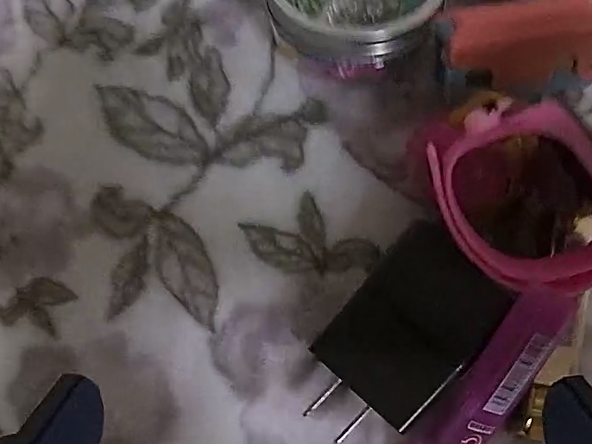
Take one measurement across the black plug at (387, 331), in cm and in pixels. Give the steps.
Real span ≈ 3.7 cm
Edges: (350, 299), (447, 384)
Span in the image = √((447 - 350)² + (384 - 299)²) = 129 px
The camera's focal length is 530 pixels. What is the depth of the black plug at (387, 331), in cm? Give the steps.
Distance = focal length × real span / span in the image = 530 × 3.7 / 129 = 15.2 cm
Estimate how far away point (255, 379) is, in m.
0.17
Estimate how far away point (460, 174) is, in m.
0.15
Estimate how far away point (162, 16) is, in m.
0.22
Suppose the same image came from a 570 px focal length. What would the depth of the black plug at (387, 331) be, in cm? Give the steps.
Distance = focal length × real span / span in the image = 570 × 3.7 / 129 = 16.3 cm
